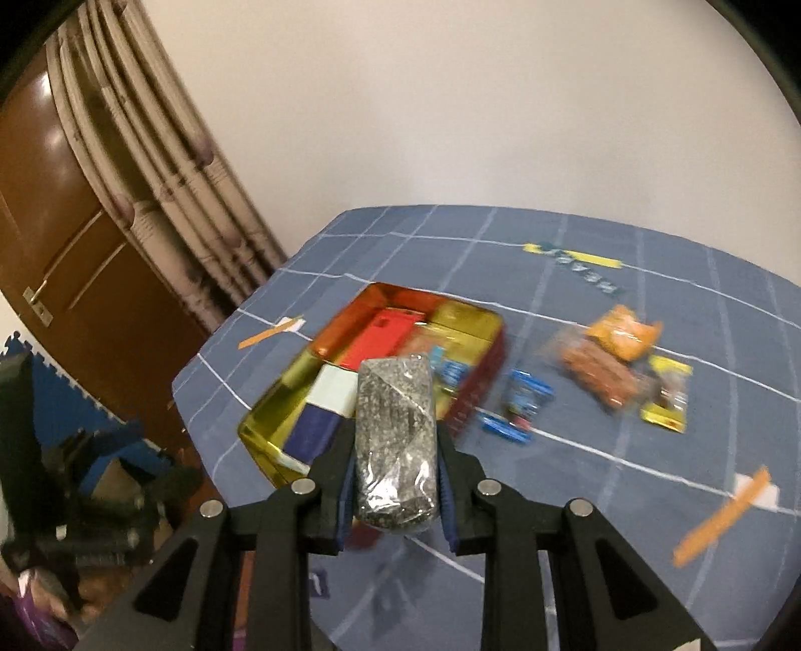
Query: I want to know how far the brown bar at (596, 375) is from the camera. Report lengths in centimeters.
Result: Roughly 21.7 cm.
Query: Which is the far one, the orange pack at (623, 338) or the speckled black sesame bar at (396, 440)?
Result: The orange pack, by depth.
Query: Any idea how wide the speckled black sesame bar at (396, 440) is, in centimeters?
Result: Approximately 2.7 cm.
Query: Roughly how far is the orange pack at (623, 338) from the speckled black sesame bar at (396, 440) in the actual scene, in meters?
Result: 0.243 m or so.
